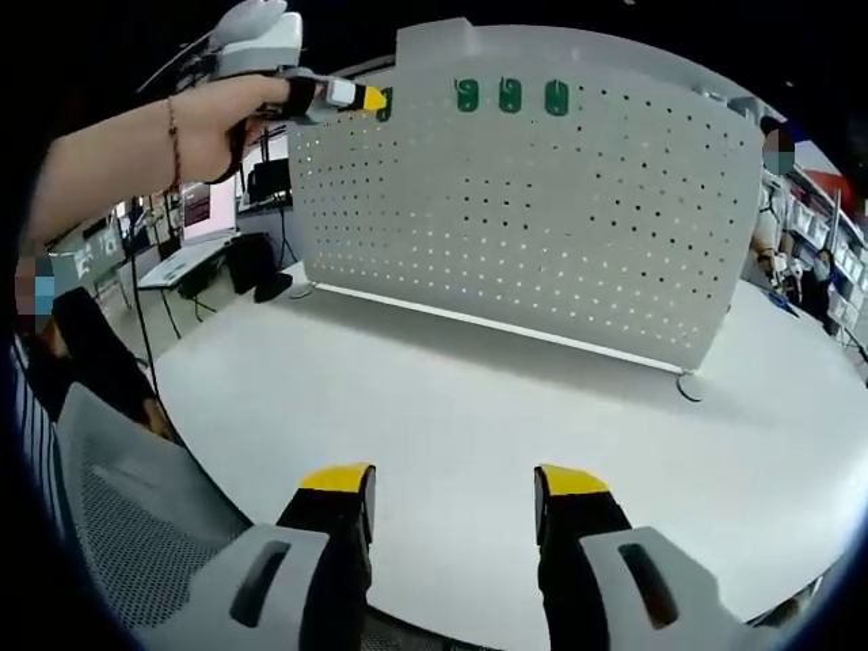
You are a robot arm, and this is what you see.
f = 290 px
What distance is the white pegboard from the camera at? about 27.6 cm
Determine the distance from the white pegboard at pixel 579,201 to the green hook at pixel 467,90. about 18.8 cm
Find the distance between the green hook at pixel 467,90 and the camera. about 24.6 cm
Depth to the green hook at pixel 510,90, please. about 23.0 cm
